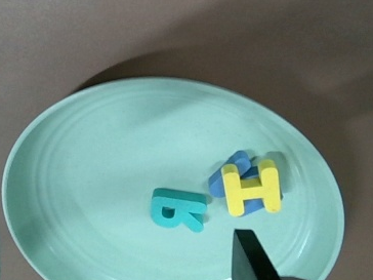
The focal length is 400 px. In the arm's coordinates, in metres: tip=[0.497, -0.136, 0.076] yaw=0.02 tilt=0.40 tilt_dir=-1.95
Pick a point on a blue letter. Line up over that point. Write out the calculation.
Blue letter: pixel (216, 184)
Going straight down, the gripper lands at: (145, 145)
Offset right in the picture ≈ 0.043 m
Offset up in the picture ≈ -0.019 m
Picture right, in the arm's axes = (cos(yaw), sin(yaw)) = (cos(0.02), sin(0.02)) = (1.000, 0.020)
Picture up, in the arm's axes = (-sin(yaw), cos(yaw)) = (-0.020, 1.000)
Move = offset right * picture right + offset up * picture up = 0.043 * (1.000, 0.020) + (-0.019) * (-0.020, 1.000) = (0.043, -0.018) m
New position = tip + move = (0.497, -0.136) + (0.043, -0.018) = (0.540, -0.154) m
Length of the move = sqrt(0.043^2 + (-0.018)^2) = 0.047 m
Lined up to begin with (within 0.02 m)? 0.047 >= 0.02, so no
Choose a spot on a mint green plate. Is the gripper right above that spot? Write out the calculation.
Mint green plate: pixel (97, 176)
Going straight down, the gripper lands at: (145, 145)
Offset right in the picture ≈ -0.031 m
Offset up in the picture ≈ -0.026 m
Picture right, in the arm's axes = (cos(yaw), sin(yaw)) = (cos(0.02), sin(0.02)) = (1.000, 0.020)
Picture up, in the arm's axes = (-sin(yaw), cos(yaw)) = (-0.020, 1.000)
Move = offset right * picture right + offset up * picture up = -0.031 * (1.000, 0.020) + (-0.026) * (-0.020, 1.000) = (-0.030, -0.027) m
New position = tip + move = (0.497, -0.136) + (-0.030, -0.027) = (0.467, -0.163) m
Length of the move = sqrt((-0.030)^2 + (-0.027)^2) = 0.040 m
Lined up (within 0.02 m)? 0.040 >= 0.02, so no
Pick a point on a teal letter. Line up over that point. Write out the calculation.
Teal letter: pixel (176, 210)
Going straight down, the gripper lands at: (145, 145)
Offset right in the picture ≈ 0.020 m
Offset up in the picture ≈ -0.041 m
Picture right, in the arm's axes = (cos(yaw), sin(yaw)) = (cos(0.02), sin(0.02)) = (1.000, 0.020)
Picture up, in the arm's axes = (-sin(yaw), cos(yaw)) = (-0.020, 1.000)
Move = offset right * picture right + offset up * picture up = 0.020 * (1.000, 0.020) + (-0.041) * (-0.020, 1.000) = (0.021, -0.041) m
New position = tip + move = (0.497, -0.136) + (0.021, -0.041) = (0.518, -0.177) m
Length of the move = sqrt(0.021^2 + (-0.041)^2) = 0.046 m
Lined up to begin with (within 0.02 m)? 0.046 >= 0.02, so no
